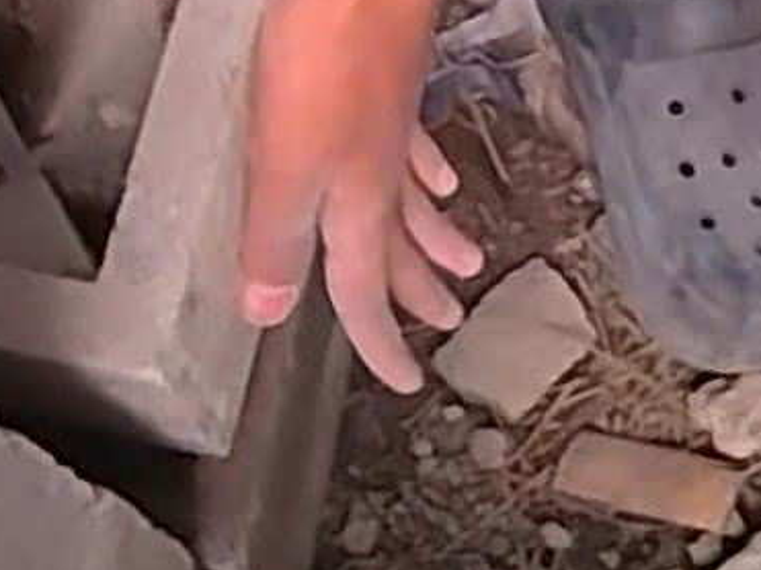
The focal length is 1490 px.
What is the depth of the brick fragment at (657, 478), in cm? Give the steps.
Edges: (557, 462), (737, 501)
Actual size ≈ 8.1 cm
Size in the image = √((737 - 557)² + (501 - 462)²) = 184 px
Depth = focal length · actual size / size in the image = 1490 · 8.1 / 184 = 65.6 cm
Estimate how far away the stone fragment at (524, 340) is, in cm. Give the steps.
Edges: (460, 398), (572, 288)
Actual size ≈ 7.4 cm
Size in the image = √((572 - 460)² + (398 - 288)²) = 157 px
Depth = focal length · actual size / size in the image = 1490 · 7.4 / 157 = 70.2 cm
